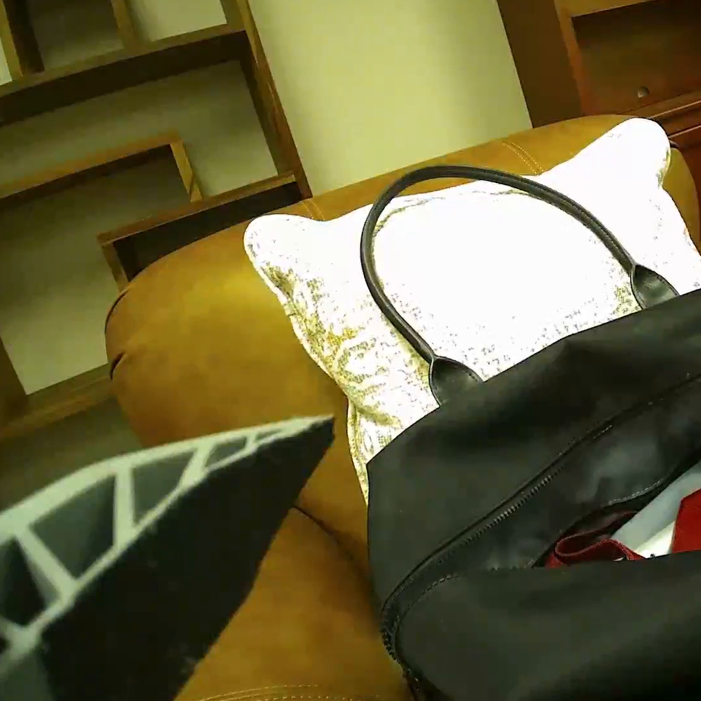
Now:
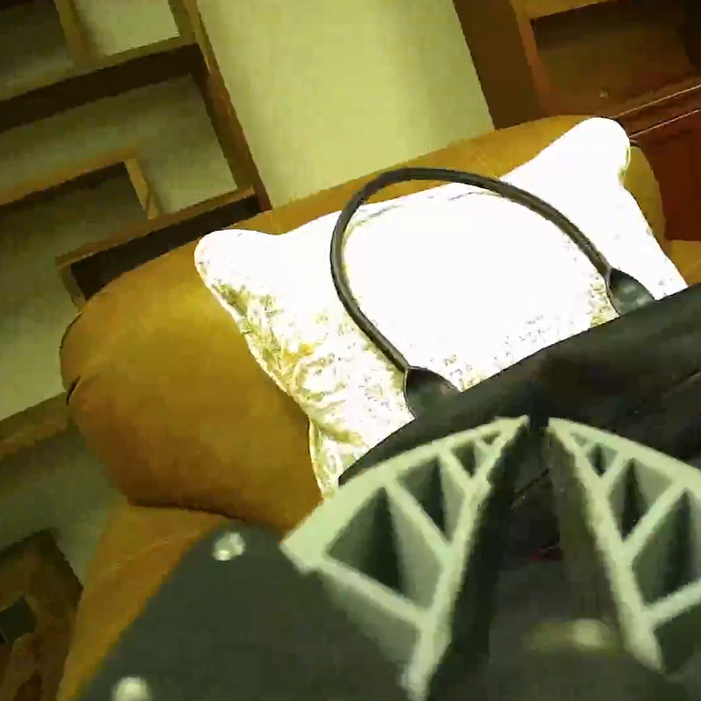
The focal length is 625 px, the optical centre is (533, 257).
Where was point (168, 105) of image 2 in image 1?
[215, 91]
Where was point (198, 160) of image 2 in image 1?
[241, 146]
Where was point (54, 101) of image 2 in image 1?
[102, 83]
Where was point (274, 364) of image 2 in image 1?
[317, 346]
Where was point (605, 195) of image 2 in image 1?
[644, 196]
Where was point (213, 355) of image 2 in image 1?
[256, 336]
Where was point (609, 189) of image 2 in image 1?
[648, 190]
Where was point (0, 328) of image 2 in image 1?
[41, 302]
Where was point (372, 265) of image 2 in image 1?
[416, 254]
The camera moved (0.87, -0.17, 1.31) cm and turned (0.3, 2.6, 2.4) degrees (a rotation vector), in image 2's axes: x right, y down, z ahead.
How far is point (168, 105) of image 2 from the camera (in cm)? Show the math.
In image 1: (215, 91)
Lens distortion: too large to triangulate
Depth by eye ≈ 148.9 cm
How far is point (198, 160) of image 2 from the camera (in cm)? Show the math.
In image 1: (241, 146)
Lens distortion: too large to triangulate
Depth by eye ≈ 153.6 cm
